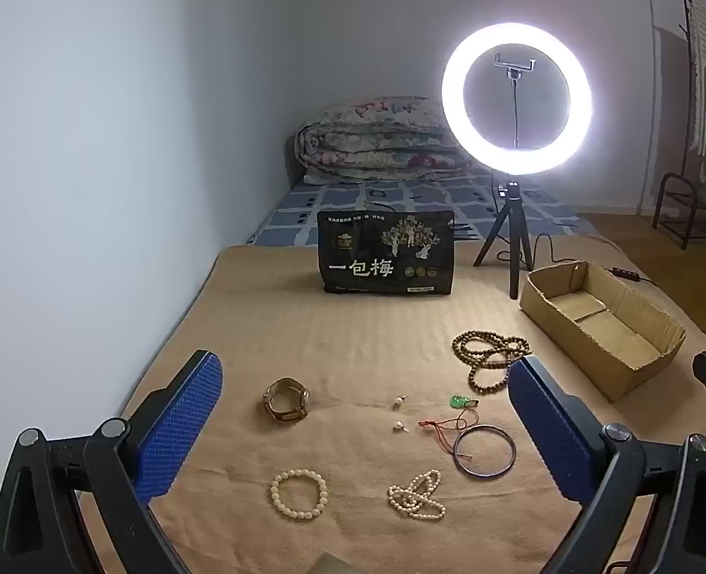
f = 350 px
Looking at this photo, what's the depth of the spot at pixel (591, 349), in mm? The camera is 376 mm from the spot at pixel (591, 349).
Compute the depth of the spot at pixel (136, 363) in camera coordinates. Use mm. I'd estimate 454 mm.
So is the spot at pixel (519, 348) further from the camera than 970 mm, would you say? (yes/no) no
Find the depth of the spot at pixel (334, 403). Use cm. 42 cm from the camera.
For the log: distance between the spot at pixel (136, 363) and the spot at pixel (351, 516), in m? Roughly 0.38 m in a straight line.
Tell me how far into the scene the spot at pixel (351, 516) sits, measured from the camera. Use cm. The camera is 29 cm from the spot at pixel (351, 516).
